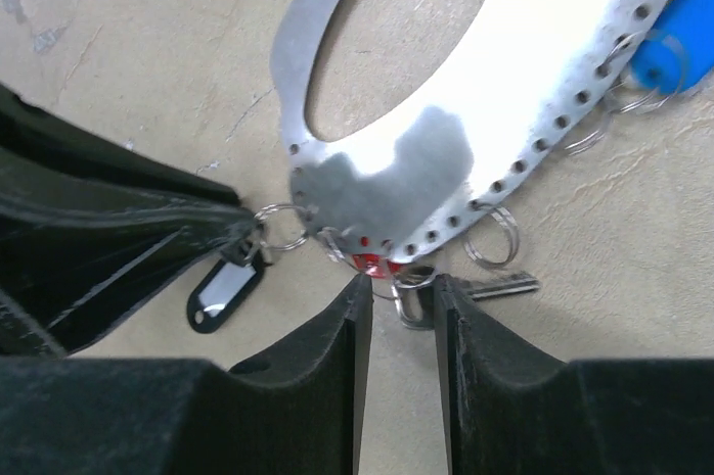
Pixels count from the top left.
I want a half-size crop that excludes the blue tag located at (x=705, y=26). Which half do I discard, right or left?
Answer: right
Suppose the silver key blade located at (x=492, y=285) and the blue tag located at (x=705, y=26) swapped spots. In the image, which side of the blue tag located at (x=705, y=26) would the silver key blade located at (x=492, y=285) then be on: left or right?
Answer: right
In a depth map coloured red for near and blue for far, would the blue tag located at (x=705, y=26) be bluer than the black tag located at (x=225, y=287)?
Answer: no
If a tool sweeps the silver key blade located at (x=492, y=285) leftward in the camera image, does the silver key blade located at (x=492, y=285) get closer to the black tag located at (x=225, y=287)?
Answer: yes
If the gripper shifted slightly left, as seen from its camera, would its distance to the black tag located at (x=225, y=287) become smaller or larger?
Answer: smaller
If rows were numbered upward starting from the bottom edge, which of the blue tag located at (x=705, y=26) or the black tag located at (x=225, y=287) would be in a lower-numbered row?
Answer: the black tag
